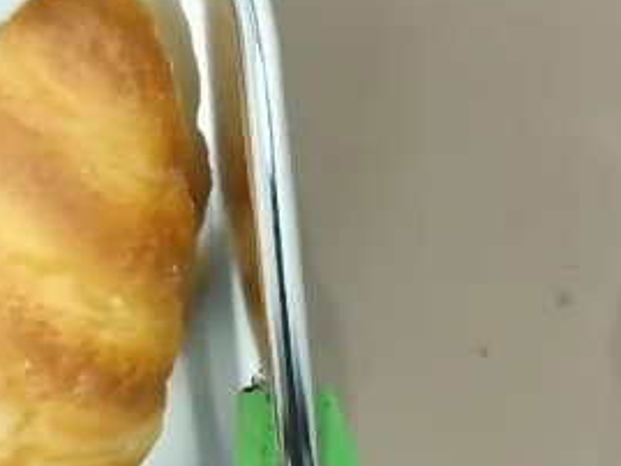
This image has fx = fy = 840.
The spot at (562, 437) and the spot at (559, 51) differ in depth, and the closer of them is the spot at (559, 51).
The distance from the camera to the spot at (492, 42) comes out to 20.0 centimetres.
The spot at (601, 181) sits 20.8 centimetres from the camera.
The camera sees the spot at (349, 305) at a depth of 22.5 centimetres.
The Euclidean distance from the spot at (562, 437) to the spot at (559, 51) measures 11.0 centimetres.
